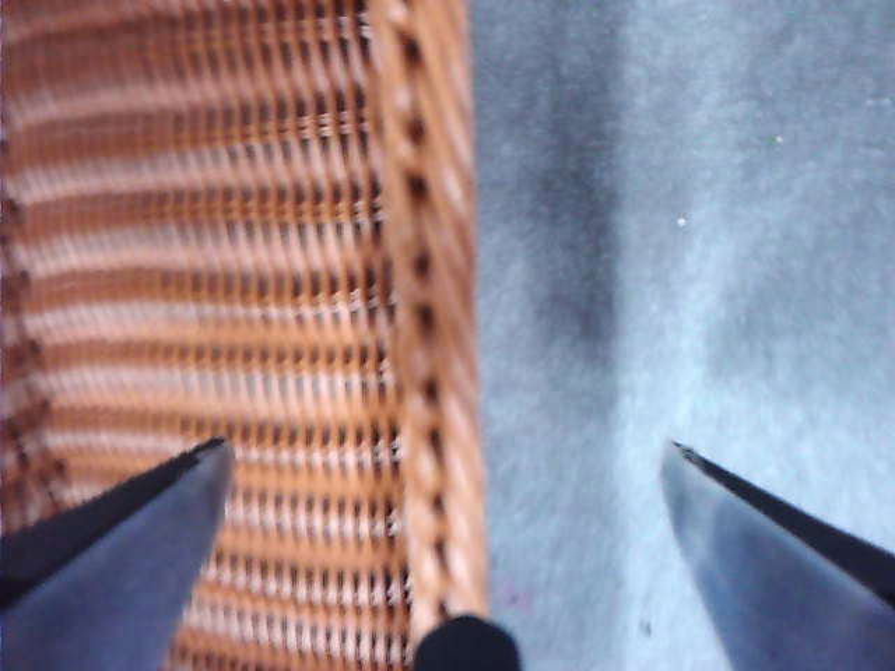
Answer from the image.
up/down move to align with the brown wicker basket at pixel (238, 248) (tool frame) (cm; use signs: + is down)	-3.2
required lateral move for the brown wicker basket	left
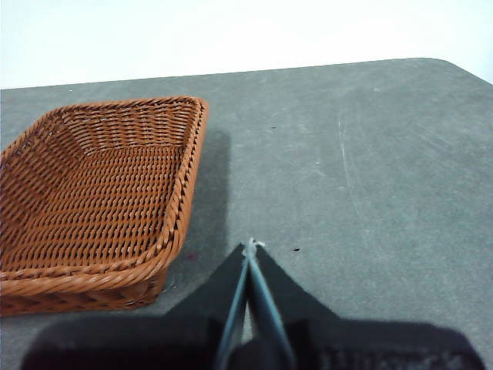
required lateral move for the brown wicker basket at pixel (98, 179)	left
